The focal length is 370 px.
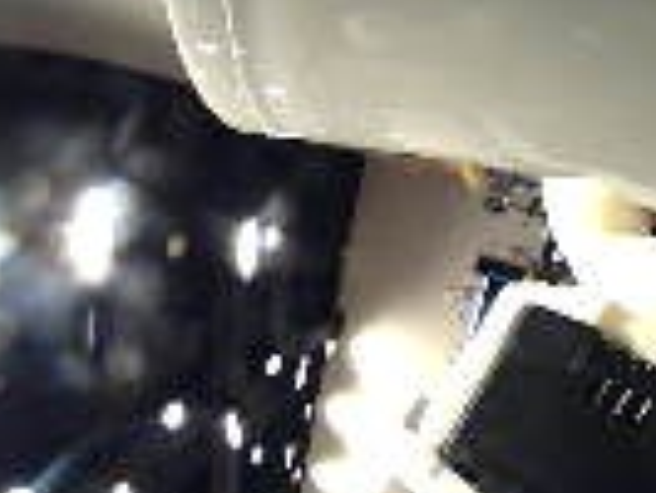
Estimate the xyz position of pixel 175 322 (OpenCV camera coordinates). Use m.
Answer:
(-1.675, 0.755, 3.900)

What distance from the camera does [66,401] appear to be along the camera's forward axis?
9.064 feet

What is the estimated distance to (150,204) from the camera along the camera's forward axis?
3.540 m

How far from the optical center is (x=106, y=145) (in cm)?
303.2

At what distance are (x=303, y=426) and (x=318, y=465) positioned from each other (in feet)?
2.826

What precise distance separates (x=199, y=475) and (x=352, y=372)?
3161 millimetres

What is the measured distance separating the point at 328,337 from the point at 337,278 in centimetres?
110.9

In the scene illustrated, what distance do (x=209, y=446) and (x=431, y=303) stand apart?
13.274 feet

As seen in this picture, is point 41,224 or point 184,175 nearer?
point 41,224

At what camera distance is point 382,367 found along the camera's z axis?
240.09 inches

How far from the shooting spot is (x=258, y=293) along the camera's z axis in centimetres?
508.0

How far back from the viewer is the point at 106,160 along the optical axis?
10.004 feet

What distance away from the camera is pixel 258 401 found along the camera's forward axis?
17.177 feet

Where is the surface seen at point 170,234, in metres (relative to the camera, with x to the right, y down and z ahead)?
(-1.597, -0.185, 3.774)

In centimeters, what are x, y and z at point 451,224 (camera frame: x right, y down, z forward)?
(197.5, -42.4, 602.8)

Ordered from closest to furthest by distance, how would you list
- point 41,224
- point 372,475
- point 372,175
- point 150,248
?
point 41,224 < point 150,248 < point 372,475 < point 372,175

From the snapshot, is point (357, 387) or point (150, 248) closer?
point (150, 248)

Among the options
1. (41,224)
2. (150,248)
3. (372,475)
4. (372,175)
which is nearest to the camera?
(41,224)

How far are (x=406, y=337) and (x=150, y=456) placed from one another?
425.4 cm

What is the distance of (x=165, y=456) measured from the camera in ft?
12.486

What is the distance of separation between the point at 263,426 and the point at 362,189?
454.6cm

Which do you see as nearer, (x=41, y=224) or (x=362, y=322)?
(x=41, y=224)

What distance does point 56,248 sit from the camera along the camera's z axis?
106.85 inches
